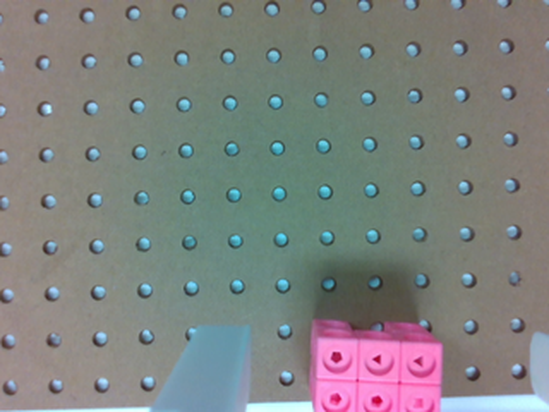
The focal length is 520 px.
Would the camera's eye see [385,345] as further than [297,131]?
No

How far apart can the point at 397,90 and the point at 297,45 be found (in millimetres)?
60

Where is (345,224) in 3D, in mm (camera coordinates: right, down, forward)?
(38, 11, 289)

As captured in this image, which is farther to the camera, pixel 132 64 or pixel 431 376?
pixel 132 64

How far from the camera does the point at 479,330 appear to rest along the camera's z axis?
0.947 ft

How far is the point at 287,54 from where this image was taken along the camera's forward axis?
0.948ft

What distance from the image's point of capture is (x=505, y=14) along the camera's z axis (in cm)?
28.9

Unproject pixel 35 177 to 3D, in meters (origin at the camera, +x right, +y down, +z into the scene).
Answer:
(-0.131, -0.015, 0.290)

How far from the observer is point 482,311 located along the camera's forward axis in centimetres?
28.9

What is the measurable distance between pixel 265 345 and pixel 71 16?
209 millimetres

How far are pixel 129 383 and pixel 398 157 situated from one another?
0.19 metres

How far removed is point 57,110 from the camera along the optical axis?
0.951 feet

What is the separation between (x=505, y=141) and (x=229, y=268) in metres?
0.17

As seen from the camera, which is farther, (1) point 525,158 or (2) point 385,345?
(1) point 525,158

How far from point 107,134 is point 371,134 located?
0.475 ft

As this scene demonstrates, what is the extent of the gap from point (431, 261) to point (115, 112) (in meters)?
0.19

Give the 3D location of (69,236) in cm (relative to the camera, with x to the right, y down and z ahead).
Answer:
(-11.3, 1.7, 28.9)

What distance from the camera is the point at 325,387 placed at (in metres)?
0.25

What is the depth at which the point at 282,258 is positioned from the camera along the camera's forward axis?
0.947ft

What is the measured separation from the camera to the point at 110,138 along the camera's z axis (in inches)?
11.40

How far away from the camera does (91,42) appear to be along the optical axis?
290 millimetres
